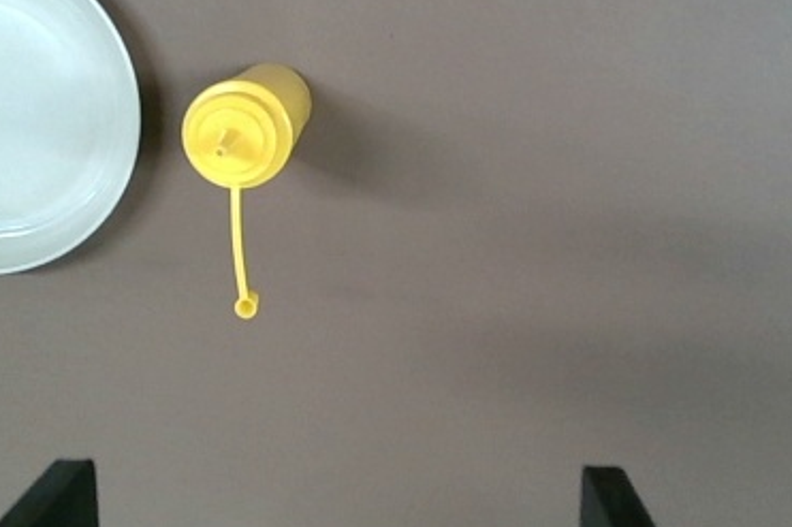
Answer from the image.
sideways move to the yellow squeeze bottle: Left 0.055m.
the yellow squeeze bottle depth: 0.348m.
